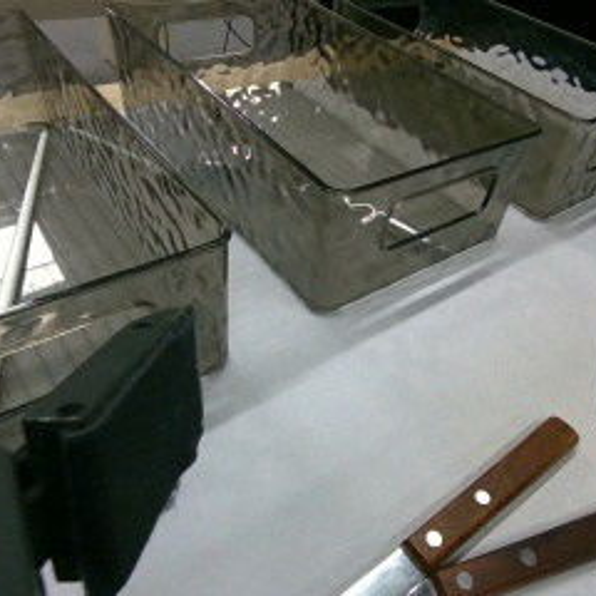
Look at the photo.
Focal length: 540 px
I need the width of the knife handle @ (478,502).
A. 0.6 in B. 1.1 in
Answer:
A. 0.6 in
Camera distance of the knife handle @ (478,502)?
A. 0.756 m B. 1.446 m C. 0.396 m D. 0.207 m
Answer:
D. 0.207 m
